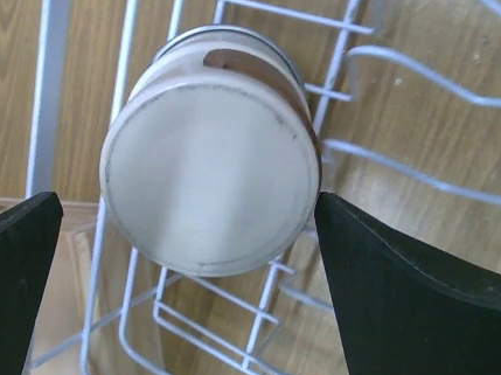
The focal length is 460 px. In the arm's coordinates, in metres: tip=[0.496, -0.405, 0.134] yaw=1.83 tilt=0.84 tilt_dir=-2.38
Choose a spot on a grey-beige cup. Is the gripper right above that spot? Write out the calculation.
Grey-beige cup: at (209, 172)
Going straight down, the gripper lands at: (186, 202)
Gap right in the image ≈ 0.015 m
Gap up in the image ≈ 0.014 m
Image right, in the arm's axes = (cos(yaw), sin(yaw)) = (cos(1.83), sin(1.83)) = (-0.256, 0.967)
Image up, in the arm's axes = (-sin(yaw), cos(yaw)) = (-0.967, -0.256)
Move = gap right × image right + gap up × image up = 0.015 × (-0.256, 0.967) + 0.014 × (-0.967, -0.256) = (-0.017, 0.011) m
Target = tip + move = (0.496, -0.405) + (-0.017, 0.011) = (0.479, -0.394) m
Length of the move = √((-0.017)² + 0.011²) = 0.02025 m
Lined up (within 0.02 m)? 0.02025 ≥ 0.02, so no
